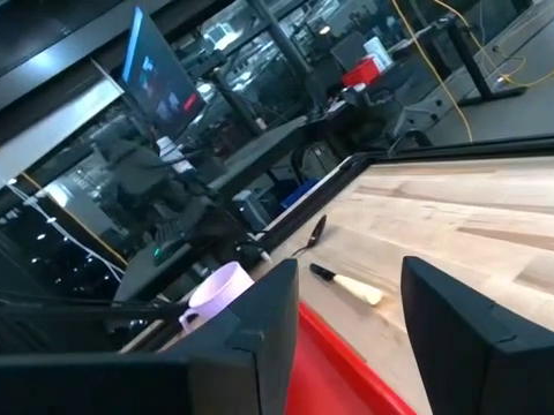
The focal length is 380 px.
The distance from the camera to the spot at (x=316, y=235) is 0.666 m.
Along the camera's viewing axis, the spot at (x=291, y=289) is 0.085 m out.
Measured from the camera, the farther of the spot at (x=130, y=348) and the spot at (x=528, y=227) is the spot at (x=130, y=348).
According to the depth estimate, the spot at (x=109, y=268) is 3.534 m from the camera.
